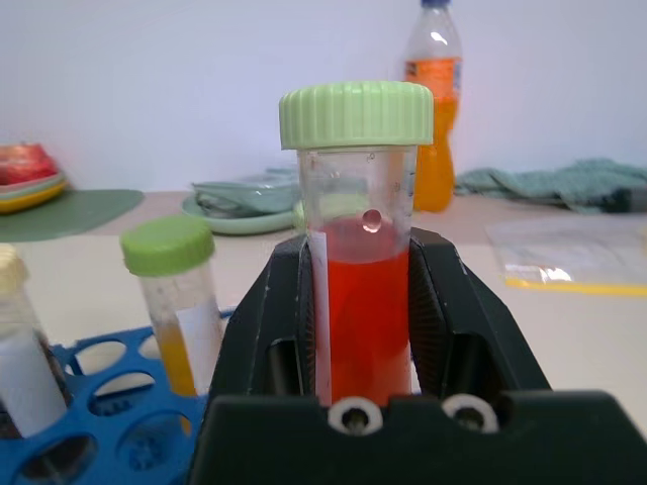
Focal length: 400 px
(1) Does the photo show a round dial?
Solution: No
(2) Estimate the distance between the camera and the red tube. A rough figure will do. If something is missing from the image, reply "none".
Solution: 8 cm
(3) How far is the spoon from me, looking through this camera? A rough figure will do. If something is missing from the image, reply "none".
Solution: none
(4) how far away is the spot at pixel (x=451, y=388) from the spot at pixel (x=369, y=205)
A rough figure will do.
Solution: 4 cm
